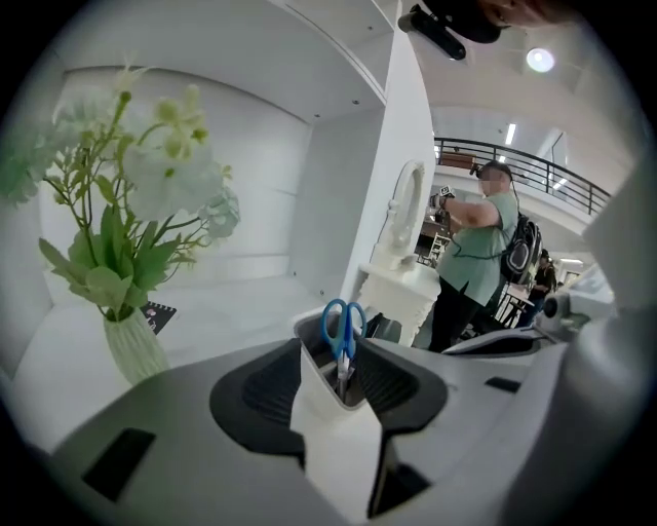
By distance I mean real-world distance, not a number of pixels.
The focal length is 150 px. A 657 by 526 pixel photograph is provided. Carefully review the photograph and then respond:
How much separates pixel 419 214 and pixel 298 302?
1561 mm

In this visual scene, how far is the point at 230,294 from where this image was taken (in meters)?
0.333

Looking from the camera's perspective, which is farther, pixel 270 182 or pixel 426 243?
pixel 426 243

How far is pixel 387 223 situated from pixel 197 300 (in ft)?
3.364

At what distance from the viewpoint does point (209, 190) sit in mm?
85

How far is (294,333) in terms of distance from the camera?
17.7 cm

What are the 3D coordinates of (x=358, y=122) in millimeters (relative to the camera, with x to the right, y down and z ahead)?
(73, -333, 289)

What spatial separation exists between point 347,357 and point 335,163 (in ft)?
1.334

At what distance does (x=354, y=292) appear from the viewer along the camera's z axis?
961 mm

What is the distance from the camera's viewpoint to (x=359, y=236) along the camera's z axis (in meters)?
0.333

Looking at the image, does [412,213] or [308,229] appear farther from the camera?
[412,213]

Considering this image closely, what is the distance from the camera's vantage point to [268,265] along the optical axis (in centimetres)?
45.8

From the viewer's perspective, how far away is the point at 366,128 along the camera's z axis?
0.912ft

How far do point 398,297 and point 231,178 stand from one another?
0.883 m

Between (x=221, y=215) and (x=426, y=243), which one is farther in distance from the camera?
(x=426, y=243)

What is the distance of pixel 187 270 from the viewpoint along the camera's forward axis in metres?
0.295

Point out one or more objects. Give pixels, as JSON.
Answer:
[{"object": "pen holder", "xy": [339, 441]}]

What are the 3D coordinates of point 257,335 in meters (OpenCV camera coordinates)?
(-0.128, 0.131, 0.253)
